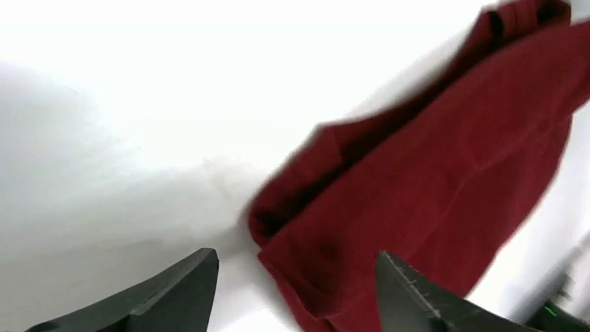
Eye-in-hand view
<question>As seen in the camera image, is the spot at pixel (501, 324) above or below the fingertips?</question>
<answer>below</answer>
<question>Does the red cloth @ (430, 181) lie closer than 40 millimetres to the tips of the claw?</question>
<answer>no</answer>
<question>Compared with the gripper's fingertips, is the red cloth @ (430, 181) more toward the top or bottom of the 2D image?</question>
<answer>top</answer>
